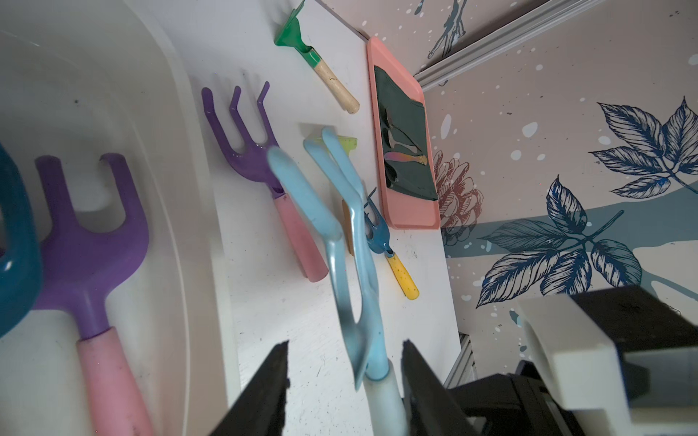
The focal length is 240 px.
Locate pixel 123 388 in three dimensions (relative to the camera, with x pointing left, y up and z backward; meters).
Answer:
(0.130, -0.097, -0.144)

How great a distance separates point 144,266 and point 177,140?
0.297 feet

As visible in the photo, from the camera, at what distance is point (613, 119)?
50.8 centimetres

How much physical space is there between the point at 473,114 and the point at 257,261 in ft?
2.241

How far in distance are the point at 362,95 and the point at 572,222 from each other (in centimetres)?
55.2

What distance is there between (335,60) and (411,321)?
1.515 feet

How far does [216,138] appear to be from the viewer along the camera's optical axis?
0.232m

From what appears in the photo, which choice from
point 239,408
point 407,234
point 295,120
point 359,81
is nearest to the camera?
point 239,408

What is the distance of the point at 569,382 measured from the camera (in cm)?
8.4

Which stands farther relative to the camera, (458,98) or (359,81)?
(458,98)

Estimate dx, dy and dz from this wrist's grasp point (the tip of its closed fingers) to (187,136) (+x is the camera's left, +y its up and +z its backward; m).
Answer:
(0.091, 0.092, -0.046)

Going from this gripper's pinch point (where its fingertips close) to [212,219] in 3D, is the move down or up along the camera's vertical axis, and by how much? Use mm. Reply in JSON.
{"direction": "up", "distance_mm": 47}

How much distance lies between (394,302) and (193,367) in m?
0.344

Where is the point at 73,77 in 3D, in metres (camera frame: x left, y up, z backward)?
(0.181, 0.085, -0.162)

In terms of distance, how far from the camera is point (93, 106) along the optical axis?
6.63 inches

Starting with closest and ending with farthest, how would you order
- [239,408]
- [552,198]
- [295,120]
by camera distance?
1. [239,408]
2. [295,120]
3. [552,198]

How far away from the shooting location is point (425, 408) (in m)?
0.067

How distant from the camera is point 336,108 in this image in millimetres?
388

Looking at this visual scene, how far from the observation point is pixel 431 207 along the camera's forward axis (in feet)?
2.060

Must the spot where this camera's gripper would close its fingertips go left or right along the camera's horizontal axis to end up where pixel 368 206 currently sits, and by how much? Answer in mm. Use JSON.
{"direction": "right", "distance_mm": 39}

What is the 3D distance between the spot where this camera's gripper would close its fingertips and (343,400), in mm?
275

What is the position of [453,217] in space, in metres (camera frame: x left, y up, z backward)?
(-0.325, -0.013, -0.729)

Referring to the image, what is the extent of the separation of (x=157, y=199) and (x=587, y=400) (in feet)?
0.770

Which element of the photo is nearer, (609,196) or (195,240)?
(195,240)

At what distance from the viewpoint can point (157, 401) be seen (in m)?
0.170

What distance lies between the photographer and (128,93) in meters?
0.162
